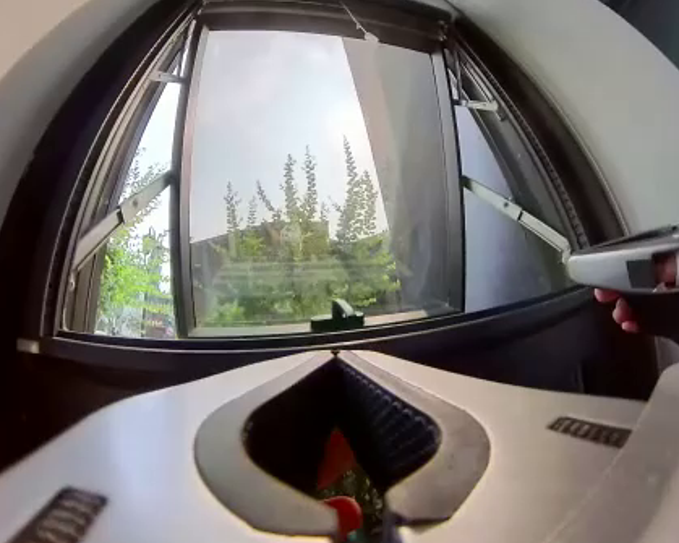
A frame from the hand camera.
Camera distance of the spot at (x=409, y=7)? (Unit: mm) 402mm
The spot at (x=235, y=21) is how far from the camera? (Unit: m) 0.388m
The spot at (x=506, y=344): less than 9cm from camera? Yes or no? no
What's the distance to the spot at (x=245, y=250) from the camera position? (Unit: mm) 516mm
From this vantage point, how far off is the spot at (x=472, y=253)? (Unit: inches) 22.8in
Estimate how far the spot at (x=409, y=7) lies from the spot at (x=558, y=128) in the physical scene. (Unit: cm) 49.6cm
